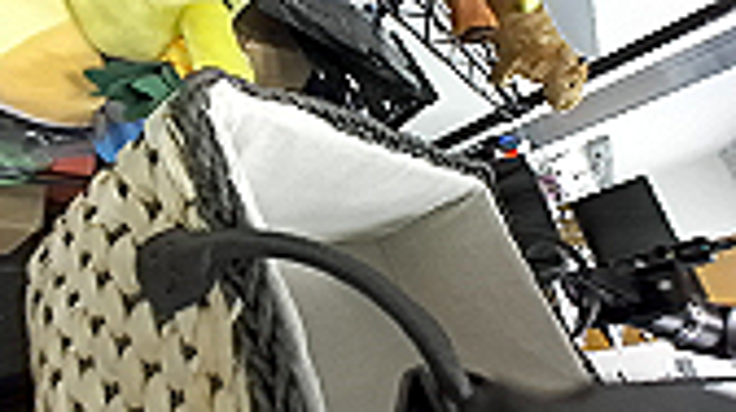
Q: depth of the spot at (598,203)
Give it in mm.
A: 1916 mm
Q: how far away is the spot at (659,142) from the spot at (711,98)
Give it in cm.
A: 54.8 cm
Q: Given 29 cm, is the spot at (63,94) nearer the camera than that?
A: no
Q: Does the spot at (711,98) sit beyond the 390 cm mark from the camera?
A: no
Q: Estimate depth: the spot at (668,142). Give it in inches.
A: 96.3 in
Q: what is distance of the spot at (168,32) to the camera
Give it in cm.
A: 37.6 cm
